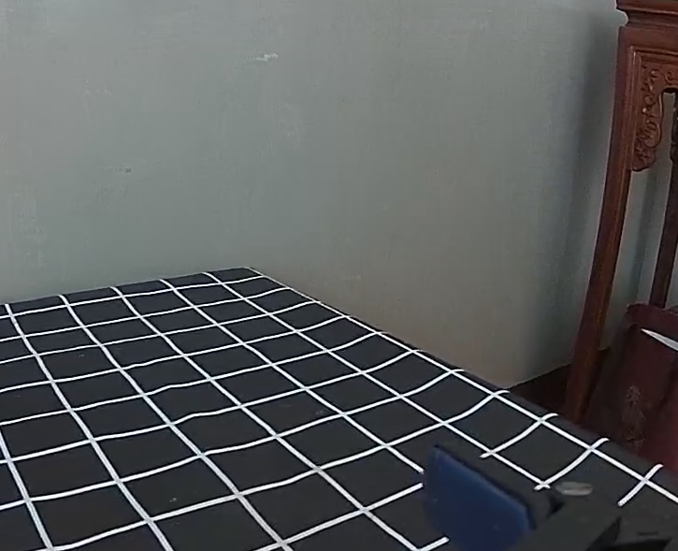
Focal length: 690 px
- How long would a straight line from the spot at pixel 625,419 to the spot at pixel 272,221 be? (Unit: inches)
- About 21.7 inches.
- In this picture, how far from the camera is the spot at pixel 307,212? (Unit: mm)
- Depth: 699 millimeters.
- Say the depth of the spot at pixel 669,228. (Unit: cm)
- It's 107.5 centimeters away.
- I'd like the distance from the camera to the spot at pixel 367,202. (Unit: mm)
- Its depth is about 749 millimeters.
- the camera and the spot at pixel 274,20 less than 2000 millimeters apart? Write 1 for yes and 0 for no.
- 1
